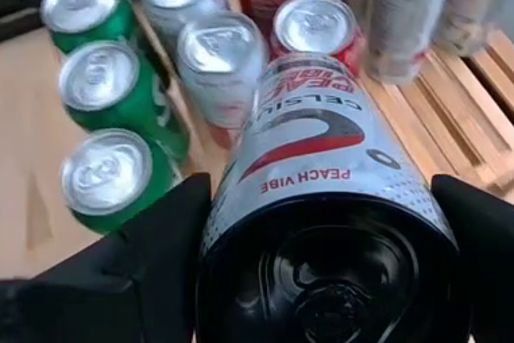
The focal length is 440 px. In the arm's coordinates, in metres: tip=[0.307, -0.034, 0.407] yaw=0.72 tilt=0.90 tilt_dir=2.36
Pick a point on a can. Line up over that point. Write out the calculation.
Can: at (310, 165)
Going straight down, the gripper lands at: (334, 189)
Gap right in the image: about -0.005 m
Gap up in the image: about -0.004 m
Image right, in the arm's axes = (cos(yaw), sin(yaw)) = (cos(0.72), sin(0.72)) = (0.752, 0.659)
Image up, in the arm's axes = (-sin(yaw), cos(yaw)) = (-0.659, 0.752)
Move = gap right * image right + gap up * image up = -0.005 * (0.752, 0.659) + (-0.004) * (-0.659, 0.752) = (-0.001, -0.006) m
Target = tip + move = (0.307, -0.034) + (-0.001, -0.006) = (0.306, -0.040) m
Length of the move = sqrt((-0.001)^2 + (-0.006)^2) = 0.006 m
Lined up already (within 0.02 m)? 0.006 < 0.02, so yes
